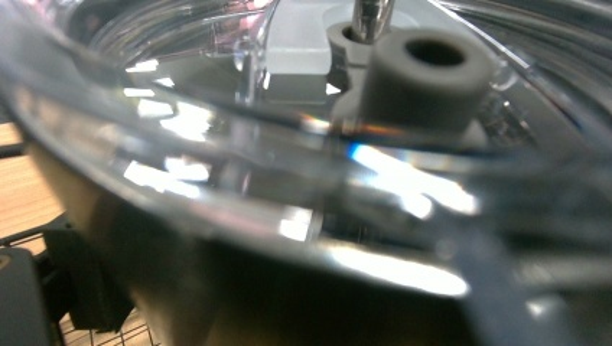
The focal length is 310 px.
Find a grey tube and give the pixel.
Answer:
(425, 82)

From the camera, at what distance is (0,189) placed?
0.709 ft

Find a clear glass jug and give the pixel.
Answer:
[238,179]

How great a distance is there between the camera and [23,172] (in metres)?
0.226
